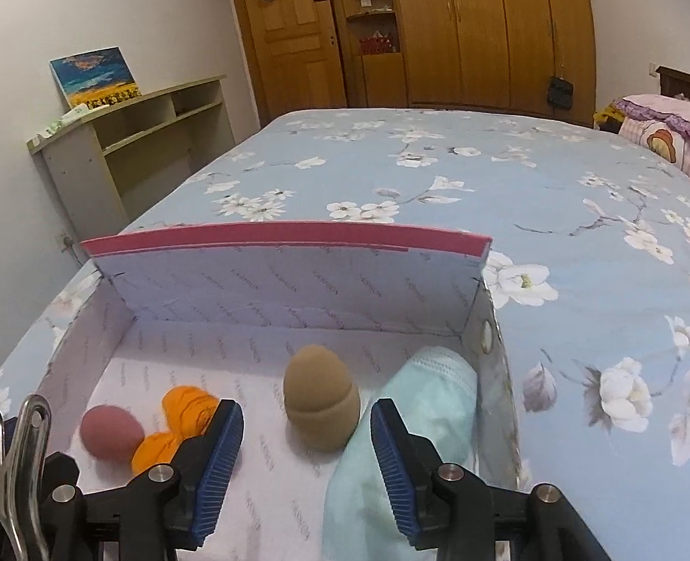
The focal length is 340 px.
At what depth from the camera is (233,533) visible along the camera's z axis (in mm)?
136

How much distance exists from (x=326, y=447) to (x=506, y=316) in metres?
0.16

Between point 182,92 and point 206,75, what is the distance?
75.1cm

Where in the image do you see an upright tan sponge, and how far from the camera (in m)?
(321, 406), 0.156 m

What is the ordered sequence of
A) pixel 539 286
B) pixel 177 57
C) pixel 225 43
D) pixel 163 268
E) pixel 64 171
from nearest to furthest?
1. pixel 163 268
2. pixel 539 286
3. pixel 64 171
4. pixel 177 57
5. pixel 225 43

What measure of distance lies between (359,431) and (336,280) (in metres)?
0.09

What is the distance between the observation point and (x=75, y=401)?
184mm

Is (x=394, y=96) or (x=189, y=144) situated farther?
(x=394, y=96)

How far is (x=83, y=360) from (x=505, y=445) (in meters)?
0.28

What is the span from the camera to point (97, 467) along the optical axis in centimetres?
15.9

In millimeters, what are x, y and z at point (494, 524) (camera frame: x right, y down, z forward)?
(35, 51, 55)

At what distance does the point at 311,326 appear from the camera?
23.8cm

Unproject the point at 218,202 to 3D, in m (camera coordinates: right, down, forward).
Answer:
(-0.188, -0.123, 0.482)

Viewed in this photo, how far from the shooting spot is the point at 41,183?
0.96 metres

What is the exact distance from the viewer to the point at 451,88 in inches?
88.46

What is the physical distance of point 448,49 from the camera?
2.06m

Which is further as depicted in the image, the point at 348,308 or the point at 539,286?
the point at 539,286

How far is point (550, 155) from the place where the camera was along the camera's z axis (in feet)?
2.06
